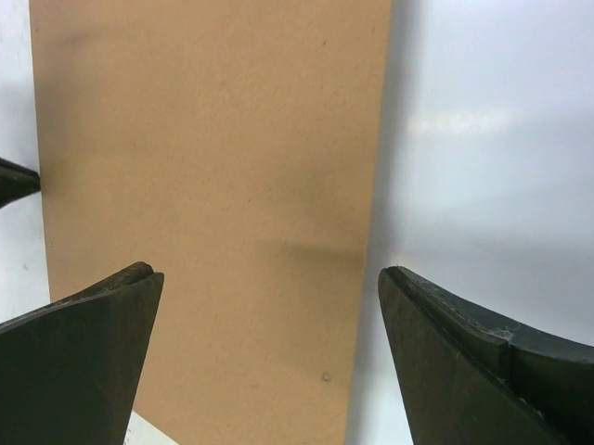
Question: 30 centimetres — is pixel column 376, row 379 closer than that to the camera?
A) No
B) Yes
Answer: B

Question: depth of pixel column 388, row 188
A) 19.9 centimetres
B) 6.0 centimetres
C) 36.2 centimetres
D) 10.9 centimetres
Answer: A

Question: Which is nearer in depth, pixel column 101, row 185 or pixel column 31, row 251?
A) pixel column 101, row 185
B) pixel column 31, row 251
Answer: A

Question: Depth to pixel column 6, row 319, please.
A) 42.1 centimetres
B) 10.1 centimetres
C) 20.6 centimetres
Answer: A

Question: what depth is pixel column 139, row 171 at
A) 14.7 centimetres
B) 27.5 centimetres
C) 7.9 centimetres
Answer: B

